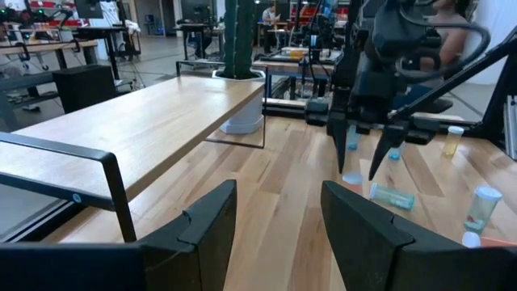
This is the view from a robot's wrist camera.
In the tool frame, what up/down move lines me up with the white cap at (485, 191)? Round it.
down by 5 in

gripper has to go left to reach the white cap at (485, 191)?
no

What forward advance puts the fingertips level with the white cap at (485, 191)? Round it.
8 in

